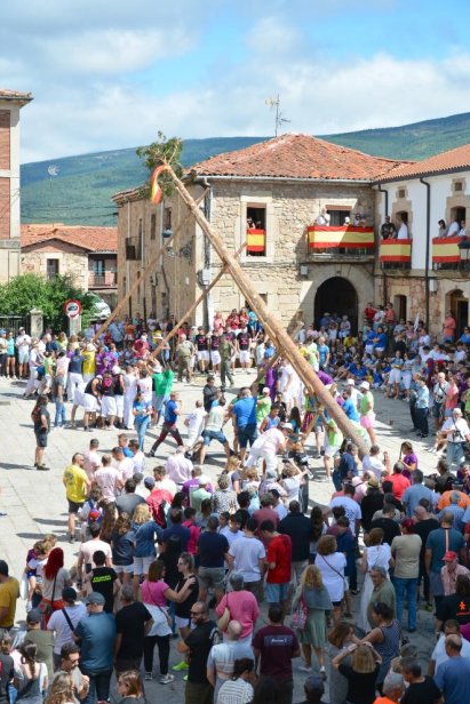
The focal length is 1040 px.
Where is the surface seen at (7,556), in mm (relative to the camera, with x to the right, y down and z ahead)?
(-2874, 2578, 13164)

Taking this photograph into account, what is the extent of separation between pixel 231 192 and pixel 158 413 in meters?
11.6

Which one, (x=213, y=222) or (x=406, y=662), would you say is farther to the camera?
(x=213, y=222)

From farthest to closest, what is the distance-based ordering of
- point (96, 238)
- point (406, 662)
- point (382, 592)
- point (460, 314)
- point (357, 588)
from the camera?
point (96, 238)
point (460, 314)
point (357, 588)
point (382, 592)
point (406, 662)

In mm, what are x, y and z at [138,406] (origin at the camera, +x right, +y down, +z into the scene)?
(-1741, 984, 18891)

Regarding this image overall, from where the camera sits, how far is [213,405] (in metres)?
17.9

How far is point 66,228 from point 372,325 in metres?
37.3

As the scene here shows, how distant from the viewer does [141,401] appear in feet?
62.2

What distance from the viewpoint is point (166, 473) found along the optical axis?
541 inches

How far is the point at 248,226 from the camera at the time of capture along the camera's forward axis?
31158 millimetres

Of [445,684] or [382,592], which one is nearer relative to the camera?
[445,684]

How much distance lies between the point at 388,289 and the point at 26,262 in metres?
23.3

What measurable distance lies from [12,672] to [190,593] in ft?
6.46

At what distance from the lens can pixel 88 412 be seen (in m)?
20.7

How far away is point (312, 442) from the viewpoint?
20.0 m

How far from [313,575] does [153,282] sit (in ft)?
90.7

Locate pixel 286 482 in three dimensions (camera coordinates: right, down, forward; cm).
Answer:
(65, 165, 1315)

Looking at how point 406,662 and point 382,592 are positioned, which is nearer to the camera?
point 406,662

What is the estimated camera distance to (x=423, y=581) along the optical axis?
12.1 metres

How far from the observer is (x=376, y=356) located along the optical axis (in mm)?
27654

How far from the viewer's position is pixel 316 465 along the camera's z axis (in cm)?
1812

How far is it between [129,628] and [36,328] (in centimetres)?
2171

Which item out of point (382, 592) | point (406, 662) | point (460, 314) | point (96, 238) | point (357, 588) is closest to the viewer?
point (406, 662)
